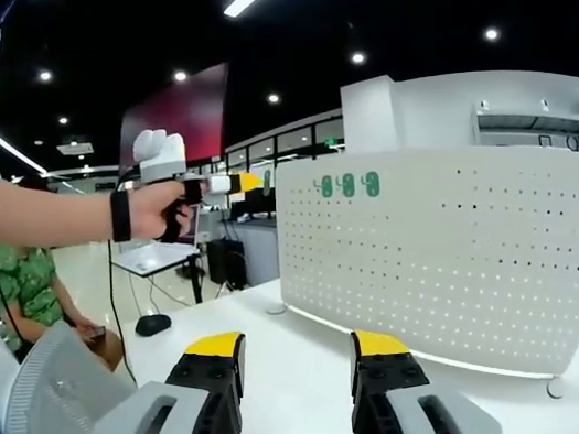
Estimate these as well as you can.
The spot at (278, 315) further away than the spot at (345, 283)? Return JSON.
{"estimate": true}

How far into the scene is the spot at (304, 409), counting from the camera, in centimetres? Return JSON.
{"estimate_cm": 25.0}

How far is the spot at (461, 387) from me, looking through this camera, in centimetres? Return JSON.
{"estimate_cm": 21.6}

How far into the scene is the spot at (378, 206), counting from the camera, in centimetres? Return JSON.
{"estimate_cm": 38.8}

Tell me if the spot at (344, 45) is beyond 320cm from the camera. Return JSON.
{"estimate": false}

